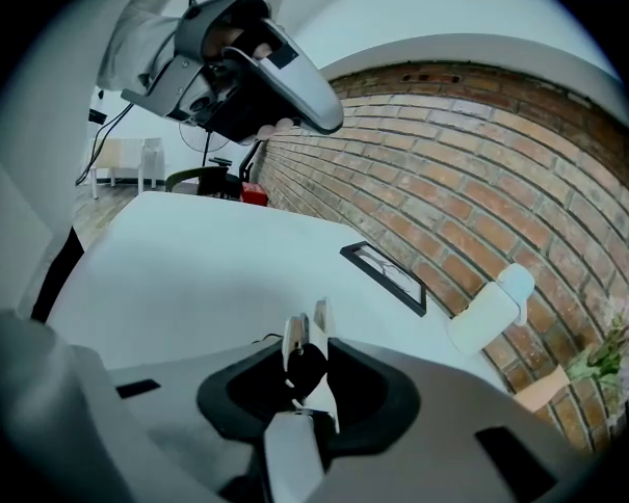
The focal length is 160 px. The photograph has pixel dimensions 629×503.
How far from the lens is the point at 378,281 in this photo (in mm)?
279

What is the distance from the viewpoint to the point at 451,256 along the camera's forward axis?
301 mm

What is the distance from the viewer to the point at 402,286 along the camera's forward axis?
11.45 inches

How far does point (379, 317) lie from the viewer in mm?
199

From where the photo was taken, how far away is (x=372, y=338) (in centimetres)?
16.3

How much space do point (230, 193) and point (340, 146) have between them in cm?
161.0

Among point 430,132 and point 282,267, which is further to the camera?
point 430,132

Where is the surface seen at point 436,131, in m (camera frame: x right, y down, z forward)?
(0.341, -0.340, 0.316)

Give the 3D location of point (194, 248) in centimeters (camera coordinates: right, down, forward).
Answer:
(-14.7, -0.4, 16.6)

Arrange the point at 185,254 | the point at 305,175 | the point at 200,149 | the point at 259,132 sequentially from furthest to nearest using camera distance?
1. the point at 200,149
2. the point at 305,175
3. the point at 185,254
4. the point at 259,132

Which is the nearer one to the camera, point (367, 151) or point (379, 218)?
point (379, 218)

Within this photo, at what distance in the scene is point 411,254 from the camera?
1.261ft

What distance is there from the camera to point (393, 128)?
1.389 ft

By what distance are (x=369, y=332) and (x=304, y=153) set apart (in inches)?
39.94

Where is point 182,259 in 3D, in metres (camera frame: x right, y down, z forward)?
(-0.148, 0.008, 0.145)

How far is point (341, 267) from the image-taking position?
0.273 meters

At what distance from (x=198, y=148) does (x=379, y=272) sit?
8.691 ft

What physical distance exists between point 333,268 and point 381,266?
135 mm

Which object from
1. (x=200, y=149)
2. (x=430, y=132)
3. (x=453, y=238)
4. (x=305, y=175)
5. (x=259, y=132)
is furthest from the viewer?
(x=200, y=149)

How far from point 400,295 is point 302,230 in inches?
9.38

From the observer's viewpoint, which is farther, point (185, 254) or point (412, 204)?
point (412, 204)

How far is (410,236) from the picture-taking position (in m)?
0.389

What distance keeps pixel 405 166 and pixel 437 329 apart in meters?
0.434
